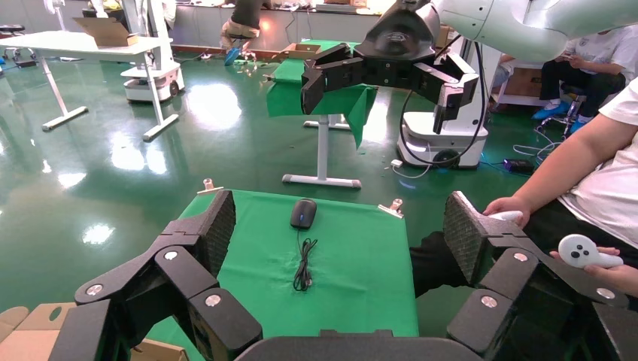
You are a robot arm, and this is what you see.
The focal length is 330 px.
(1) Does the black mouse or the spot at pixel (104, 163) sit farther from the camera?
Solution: the spot at pixel (104, 163)
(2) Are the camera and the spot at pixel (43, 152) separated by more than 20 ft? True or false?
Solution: false
